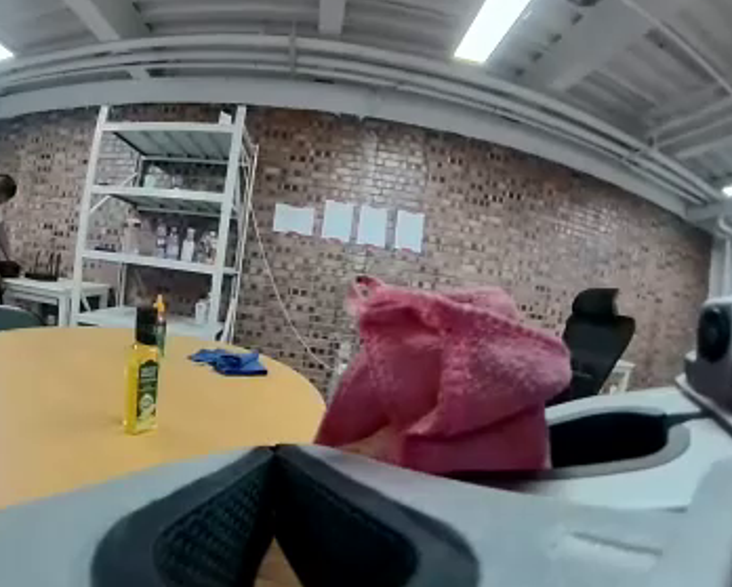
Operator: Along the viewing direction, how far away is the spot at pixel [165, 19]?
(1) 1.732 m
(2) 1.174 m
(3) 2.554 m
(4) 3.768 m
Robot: (1)
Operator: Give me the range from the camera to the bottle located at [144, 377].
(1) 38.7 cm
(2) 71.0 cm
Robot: (1)
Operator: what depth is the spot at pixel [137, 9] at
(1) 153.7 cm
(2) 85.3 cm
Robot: (1)
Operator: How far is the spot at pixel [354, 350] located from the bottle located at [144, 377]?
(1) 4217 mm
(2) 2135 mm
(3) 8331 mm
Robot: (2)
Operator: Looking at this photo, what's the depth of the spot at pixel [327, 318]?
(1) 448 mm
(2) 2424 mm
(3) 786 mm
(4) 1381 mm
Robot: (2)
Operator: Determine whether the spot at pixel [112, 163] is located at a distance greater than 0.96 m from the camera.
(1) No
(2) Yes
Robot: (2)
